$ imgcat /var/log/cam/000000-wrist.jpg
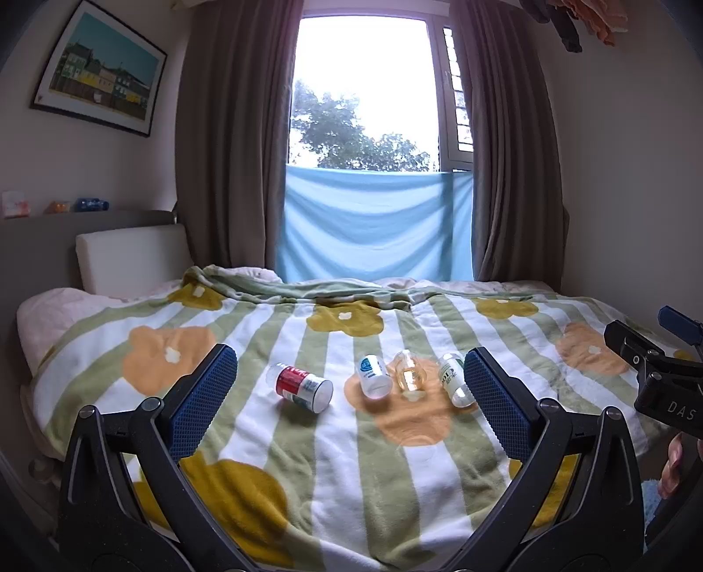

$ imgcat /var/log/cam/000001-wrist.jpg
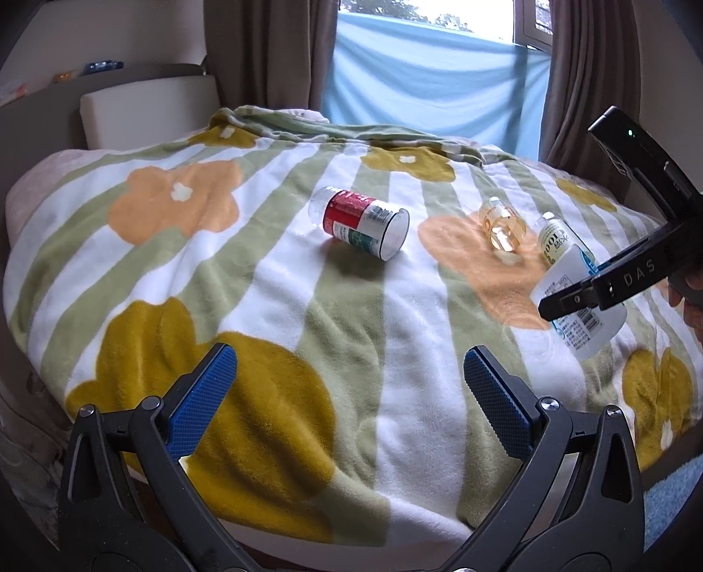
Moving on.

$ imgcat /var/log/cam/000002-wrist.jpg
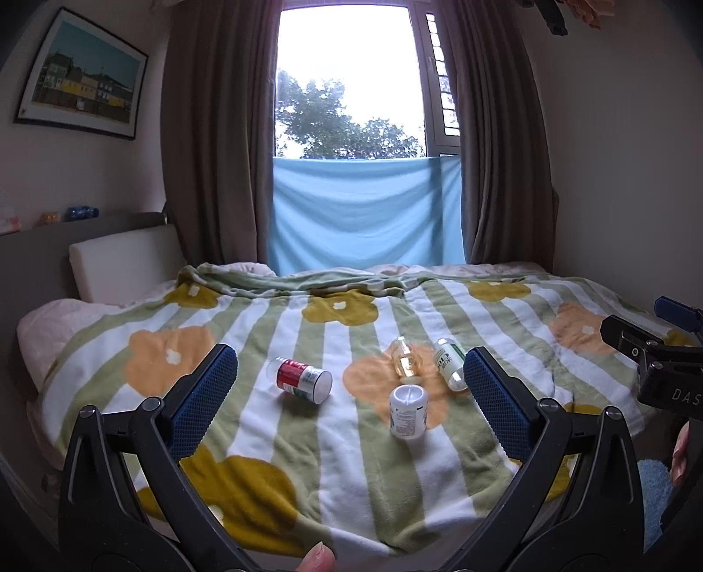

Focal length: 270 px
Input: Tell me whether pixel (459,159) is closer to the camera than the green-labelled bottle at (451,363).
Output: no
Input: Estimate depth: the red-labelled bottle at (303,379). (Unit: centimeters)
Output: around 45.7 cm
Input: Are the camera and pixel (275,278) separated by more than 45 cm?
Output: yes
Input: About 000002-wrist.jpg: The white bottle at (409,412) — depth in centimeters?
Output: around 35.7 cm
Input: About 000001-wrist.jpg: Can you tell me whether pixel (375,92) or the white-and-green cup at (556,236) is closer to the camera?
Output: the white-and-green cup at (556,236)
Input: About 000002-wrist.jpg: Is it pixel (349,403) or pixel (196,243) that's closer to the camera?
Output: pixel (349,403)
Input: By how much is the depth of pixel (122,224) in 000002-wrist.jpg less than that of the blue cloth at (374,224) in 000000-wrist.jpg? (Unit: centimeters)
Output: 60.6 cm
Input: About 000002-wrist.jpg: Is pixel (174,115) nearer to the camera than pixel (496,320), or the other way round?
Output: pixel (496,320)
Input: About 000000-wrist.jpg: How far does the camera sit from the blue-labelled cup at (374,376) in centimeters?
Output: around 48.5 cm
